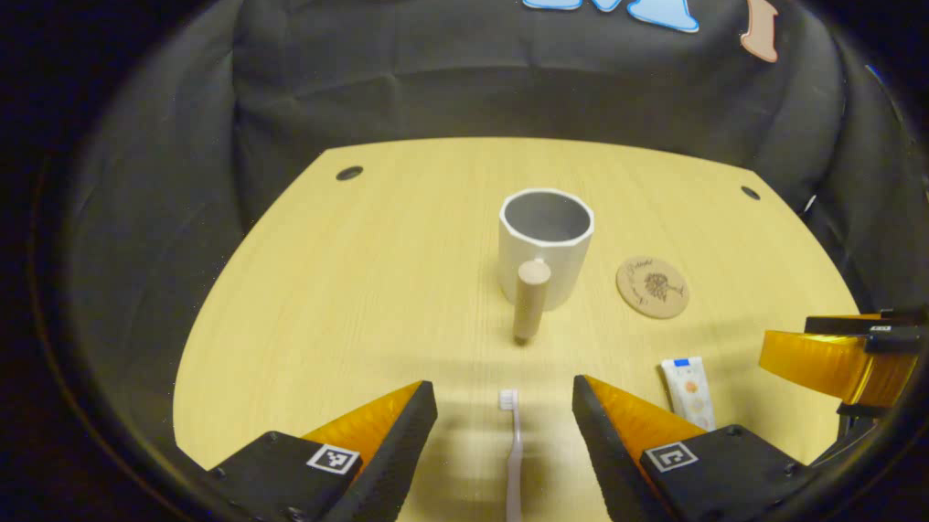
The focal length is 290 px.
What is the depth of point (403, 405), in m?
0.115
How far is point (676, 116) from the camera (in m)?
0.564
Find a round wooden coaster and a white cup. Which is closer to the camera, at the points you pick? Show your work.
Round wooden coaster: pixel (653, 287), depth ~ 35.2 cm
White cup: pixel (545, 245), depth ~ 25.8 cm
Depths: 25.8 < 35.2
Answer: white cup
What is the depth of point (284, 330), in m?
0.291
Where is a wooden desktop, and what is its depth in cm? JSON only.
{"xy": [351, 291], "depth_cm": 34.4}
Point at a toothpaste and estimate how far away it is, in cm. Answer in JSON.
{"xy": [688, 390], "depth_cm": 23.2}
